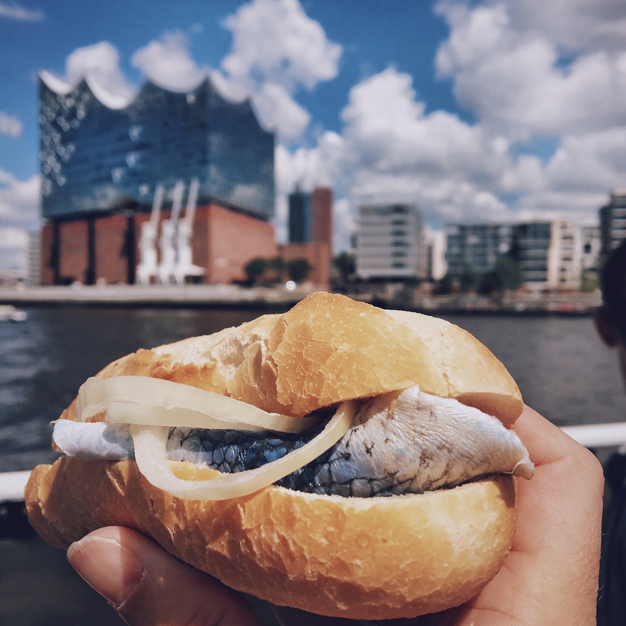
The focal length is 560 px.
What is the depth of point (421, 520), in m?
0.128
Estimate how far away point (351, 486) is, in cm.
13.5
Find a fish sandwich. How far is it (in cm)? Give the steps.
Location: (303, 461)
Opposite edges: (37, 468), (533, 468)
Apparent span = 533 − 37 = 496 px
True span ≈ 12.2 cm
Depth = focal length × true span / apparent span = 560 × 12.2 / 496 = 13.8 cm
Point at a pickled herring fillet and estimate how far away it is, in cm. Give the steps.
Location: (362, 454)
Opposite edges: (62, 447), (524, 451)
Apparent span = √((524 − 62)² + (451 − 447)²) = 462 px
True span ≈ 11.0 cm
Depth = focal length × true span / apparent span = 560 × 11.0 / 462 = 13.3 cm
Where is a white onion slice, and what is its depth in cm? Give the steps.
Location: (181, 400)
Opposite edges: (79, 389), (314, 423)
Apparent span = √((314 − 79)² + (423 − 389)²) = 237 px
True span ≈ 6.3 cm
Depth = focal length × true span / apparent span = 560 × 6.3 / 237 = 14.9 cm
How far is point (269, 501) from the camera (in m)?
0.136
